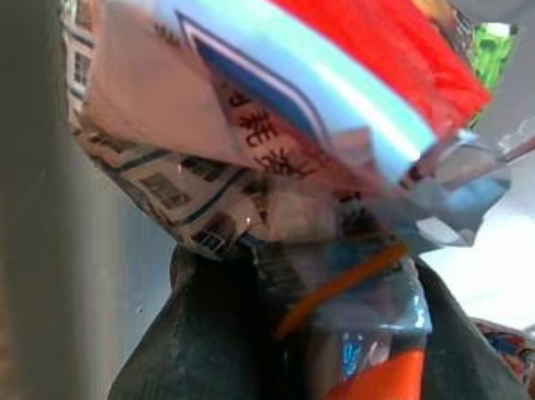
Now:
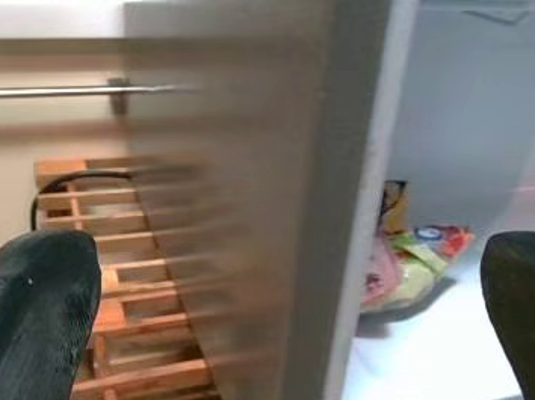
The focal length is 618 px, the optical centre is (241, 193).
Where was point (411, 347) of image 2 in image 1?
hidden
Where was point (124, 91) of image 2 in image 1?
out of view
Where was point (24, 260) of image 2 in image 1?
on the gripper
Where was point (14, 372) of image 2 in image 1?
on the gripper
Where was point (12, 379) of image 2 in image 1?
on the gripper
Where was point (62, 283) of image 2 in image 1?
on the gripper
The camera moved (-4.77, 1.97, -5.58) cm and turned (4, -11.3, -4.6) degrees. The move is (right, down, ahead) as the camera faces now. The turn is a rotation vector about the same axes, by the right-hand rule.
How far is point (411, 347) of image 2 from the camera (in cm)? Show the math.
Match in image 1: hidden, so can't triangulate
Depth by eye ≈ 35.7 cm
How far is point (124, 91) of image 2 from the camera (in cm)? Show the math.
Match in image 1: out of view, so can't triangulate
Depth by eye ≈ 60.0 cm
